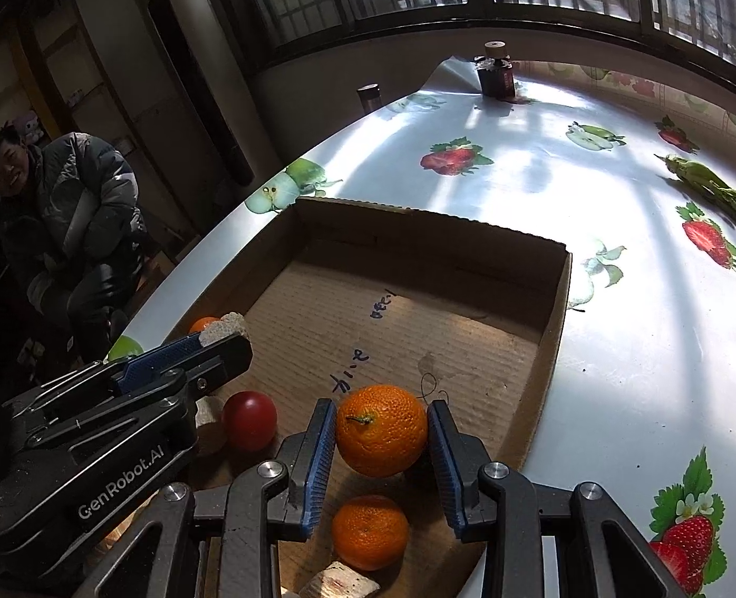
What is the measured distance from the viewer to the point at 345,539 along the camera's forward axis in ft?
0.313

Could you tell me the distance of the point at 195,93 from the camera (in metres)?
1.249

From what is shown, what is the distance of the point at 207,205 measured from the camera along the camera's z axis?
68.10 inches

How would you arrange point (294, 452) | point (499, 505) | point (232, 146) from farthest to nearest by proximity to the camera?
point (232, 146), point (294, 452), point (499, 505)

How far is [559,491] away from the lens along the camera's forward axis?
64mm

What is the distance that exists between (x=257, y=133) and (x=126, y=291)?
1.194 metres

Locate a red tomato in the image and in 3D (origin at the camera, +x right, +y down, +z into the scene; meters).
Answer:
(249,420), at (-0.058, 0.057, 0.141)

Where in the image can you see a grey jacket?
[75,213]

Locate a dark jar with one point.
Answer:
[497,78]

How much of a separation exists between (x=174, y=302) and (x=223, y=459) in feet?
0.495

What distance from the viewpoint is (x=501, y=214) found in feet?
0.743

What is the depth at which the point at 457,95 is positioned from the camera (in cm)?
43.9

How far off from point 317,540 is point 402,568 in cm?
4.1

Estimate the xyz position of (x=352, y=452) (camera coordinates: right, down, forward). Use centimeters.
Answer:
(-0.6, 5.3, 10.3)

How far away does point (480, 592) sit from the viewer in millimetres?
86

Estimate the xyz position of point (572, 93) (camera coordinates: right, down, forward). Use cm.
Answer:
(32.3, -34.1, 36.6)

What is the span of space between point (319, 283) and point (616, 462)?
21.0cm

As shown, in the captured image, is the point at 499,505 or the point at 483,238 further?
the point at 483,238

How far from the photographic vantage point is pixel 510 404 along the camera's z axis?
0.453ft

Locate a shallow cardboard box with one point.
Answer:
(552, 329)

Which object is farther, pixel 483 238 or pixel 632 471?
pixel 483 238
